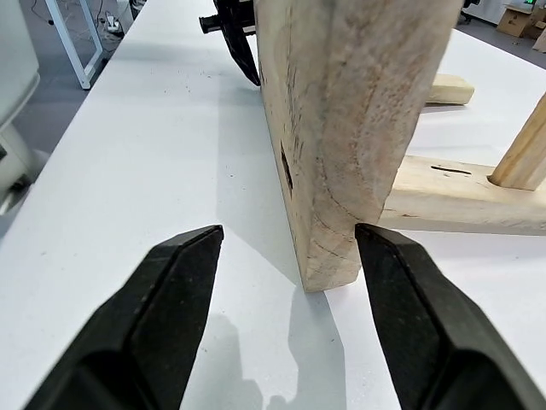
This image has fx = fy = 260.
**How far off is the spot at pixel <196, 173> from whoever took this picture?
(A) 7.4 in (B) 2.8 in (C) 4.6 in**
A

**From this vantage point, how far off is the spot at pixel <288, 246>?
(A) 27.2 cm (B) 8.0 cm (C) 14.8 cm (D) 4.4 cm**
C

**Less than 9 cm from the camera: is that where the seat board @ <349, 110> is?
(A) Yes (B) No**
A

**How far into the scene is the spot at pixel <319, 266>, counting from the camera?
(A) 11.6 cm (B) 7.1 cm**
A

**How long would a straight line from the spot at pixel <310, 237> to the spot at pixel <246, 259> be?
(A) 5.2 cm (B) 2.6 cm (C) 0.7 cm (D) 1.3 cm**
A

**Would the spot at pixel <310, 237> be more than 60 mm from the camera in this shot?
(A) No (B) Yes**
B

